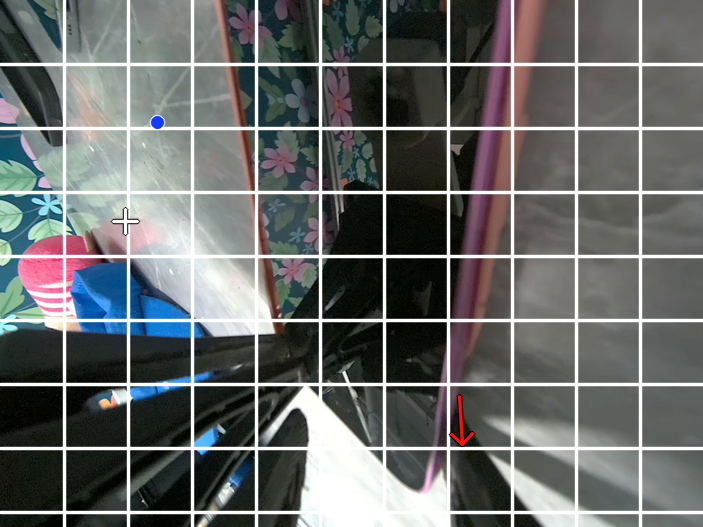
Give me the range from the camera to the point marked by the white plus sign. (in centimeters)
25.9 cm
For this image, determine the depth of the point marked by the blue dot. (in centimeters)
14.4 cm
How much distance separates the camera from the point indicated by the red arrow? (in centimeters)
7.5 cm
